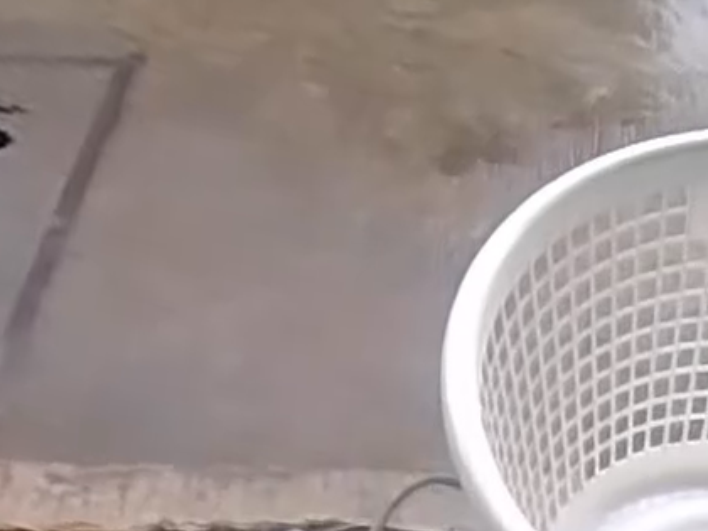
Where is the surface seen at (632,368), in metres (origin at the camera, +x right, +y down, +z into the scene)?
(0.226, 0.083, 0.922)

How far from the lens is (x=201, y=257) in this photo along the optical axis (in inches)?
77.70

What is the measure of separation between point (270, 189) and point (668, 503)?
1.142m

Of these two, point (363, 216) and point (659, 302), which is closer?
point (659, 302)

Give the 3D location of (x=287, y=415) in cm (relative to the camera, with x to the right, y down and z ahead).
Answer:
(-9.8, 23.1, 181.3)

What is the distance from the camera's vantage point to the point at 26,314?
5.959 feet

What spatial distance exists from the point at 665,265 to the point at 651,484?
0.227 metres

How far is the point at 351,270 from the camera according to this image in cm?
189.9

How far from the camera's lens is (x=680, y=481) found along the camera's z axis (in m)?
0.990

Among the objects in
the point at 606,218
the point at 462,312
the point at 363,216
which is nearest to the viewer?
the point at 462,312

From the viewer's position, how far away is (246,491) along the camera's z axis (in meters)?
1.484

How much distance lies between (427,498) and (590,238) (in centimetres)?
33.2

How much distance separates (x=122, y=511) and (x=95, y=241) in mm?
639

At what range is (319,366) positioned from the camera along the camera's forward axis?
183.8cm

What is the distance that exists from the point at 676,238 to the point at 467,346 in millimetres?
240

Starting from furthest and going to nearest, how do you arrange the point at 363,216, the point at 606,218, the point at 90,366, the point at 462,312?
1. the point at 363,216
2. the point at 90,366
3. the point at 606,218
4. the point at 462,312

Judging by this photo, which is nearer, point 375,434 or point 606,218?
point 606,218

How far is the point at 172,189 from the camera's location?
2.027 meters

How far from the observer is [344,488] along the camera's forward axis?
147.3 cm

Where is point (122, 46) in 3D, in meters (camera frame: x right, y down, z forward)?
(-0.428, -0.412, 2.385)

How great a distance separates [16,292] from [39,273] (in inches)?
2.96

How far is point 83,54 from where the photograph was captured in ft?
7.706
